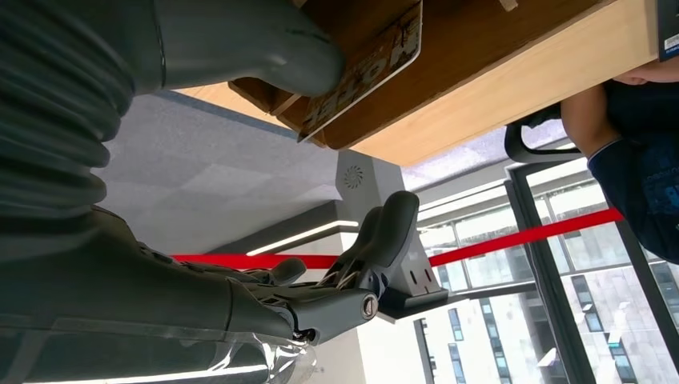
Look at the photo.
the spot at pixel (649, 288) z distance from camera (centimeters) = 317.9
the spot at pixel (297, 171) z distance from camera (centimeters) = 278.3
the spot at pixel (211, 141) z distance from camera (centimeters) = 207.9
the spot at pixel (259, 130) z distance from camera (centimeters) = 206.1
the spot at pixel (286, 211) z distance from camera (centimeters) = 384.0
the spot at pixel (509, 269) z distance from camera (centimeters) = 407.2
